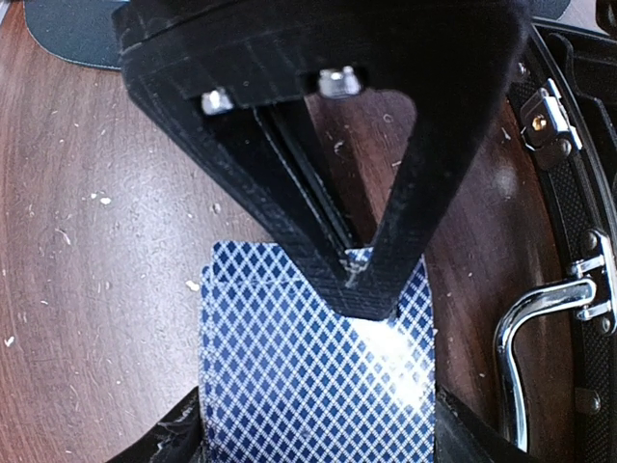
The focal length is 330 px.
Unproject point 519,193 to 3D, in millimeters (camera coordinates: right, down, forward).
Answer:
(79, -14, 108)

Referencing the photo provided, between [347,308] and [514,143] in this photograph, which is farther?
[514,143]

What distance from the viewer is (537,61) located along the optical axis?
3.47 inches

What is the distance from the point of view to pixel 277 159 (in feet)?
0.227

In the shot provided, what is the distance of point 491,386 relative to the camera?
0.309ft

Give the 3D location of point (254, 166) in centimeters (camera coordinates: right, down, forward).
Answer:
(-1.1, -1.2, 6.3)

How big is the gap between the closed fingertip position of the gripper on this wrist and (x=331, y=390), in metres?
0.018

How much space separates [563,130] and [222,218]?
4.64 inches

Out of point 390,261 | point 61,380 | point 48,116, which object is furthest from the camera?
point 48,116

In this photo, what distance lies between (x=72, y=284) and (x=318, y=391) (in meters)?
0.100

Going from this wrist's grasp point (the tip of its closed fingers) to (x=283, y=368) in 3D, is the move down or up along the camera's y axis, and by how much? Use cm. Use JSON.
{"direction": "up", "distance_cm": 1.8}

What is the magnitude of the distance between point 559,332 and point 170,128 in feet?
0.462

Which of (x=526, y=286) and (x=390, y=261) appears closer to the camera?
(x=390, y=261)

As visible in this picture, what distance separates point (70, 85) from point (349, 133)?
0.141 metres

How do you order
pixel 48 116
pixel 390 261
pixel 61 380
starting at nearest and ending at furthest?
1. pixel 390 261
2. pixel 61 380
3. pixel 48 116

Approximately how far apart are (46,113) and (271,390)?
0.539ft

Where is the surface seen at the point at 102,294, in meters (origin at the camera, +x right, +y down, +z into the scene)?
(-0.078, 0.024, 0.102)

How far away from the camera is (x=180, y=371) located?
9.7cm

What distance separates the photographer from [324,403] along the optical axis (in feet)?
0.255

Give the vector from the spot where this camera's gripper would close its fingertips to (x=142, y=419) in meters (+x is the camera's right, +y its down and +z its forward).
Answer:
(-0.063, 0.013, 0.001)

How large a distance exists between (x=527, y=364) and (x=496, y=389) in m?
0.016

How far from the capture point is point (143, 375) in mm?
96

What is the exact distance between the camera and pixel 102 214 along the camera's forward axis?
0.109 m

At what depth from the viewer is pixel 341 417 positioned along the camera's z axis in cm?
7.7

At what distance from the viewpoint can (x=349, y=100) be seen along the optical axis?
11.6cm

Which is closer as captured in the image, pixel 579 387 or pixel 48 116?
pixel 579 387

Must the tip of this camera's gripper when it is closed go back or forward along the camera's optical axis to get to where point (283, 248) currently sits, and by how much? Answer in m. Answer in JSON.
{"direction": "back", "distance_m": 0.017}
